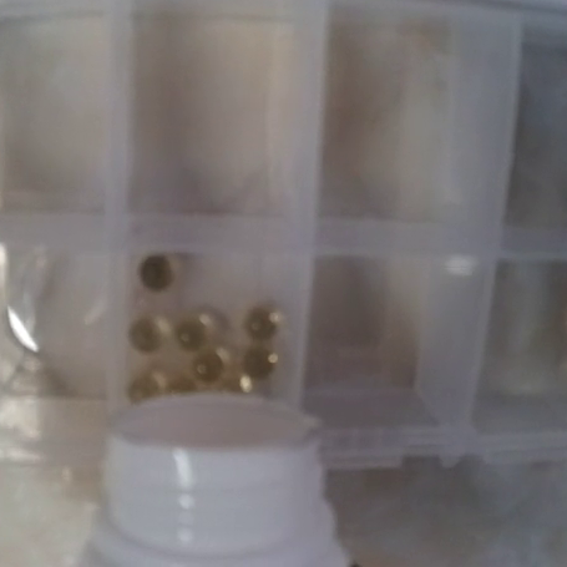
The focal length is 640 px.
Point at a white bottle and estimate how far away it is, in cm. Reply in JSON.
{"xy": [212, 476], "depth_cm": 6.1}
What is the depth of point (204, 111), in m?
0.094
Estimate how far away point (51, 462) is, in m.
0.108
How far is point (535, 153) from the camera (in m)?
0.097
